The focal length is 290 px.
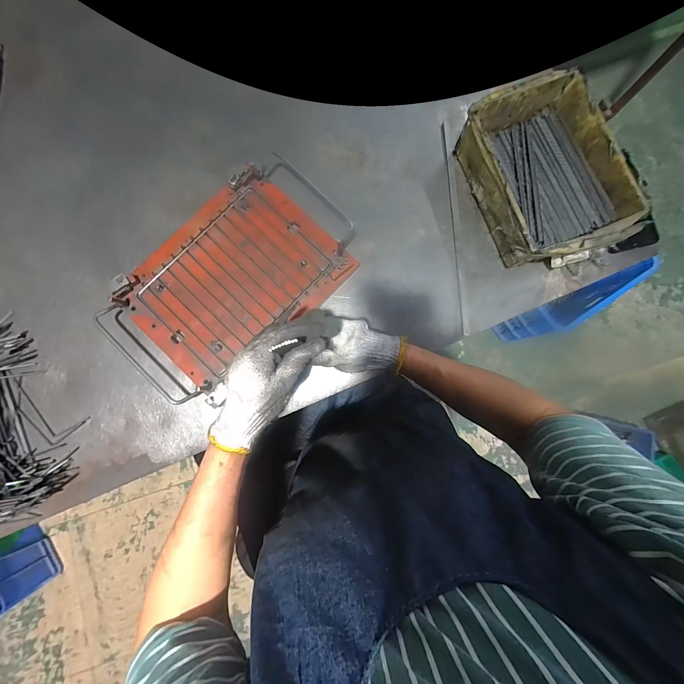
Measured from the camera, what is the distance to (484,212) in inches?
18.30

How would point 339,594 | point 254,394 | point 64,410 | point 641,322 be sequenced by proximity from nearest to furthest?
point 339,594
point 254,394
point 64,410
point 641,322

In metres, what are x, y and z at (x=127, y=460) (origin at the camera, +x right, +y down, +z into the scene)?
(-0.320, 0.177, 0.436)

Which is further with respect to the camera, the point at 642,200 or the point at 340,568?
the point at 642,200

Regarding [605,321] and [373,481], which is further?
[605,321]

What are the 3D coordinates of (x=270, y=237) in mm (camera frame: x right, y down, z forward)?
(-112, -163, 458)

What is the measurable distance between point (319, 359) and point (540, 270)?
382 mm

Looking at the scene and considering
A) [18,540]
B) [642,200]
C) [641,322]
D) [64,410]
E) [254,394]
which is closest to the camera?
[254,394]

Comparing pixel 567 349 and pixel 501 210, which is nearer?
pixel 501 210

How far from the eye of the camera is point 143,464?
43.8cm

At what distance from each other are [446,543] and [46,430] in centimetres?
56.2

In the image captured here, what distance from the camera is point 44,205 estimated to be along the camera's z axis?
46.0 centimetres

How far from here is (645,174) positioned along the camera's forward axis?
1.27 m

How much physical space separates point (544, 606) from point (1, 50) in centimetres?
102.9

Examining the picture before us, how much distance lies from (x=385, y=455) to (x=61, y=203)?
61.3 centimetres

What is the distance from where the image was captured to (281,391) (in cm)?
29.2

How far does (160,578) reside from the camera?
27.3cm

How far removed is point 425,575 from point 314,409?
0.54 meters

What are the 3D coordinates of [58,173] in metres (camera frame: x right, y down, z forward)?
(-0.448, -0.267, 0.462)

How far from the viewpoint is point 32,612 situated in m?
1.04

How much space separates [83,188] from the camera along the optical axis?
0.46 meters

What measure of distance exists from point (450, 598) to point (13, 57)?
961 mm

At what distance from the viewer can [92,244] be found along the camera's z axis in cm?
46.1
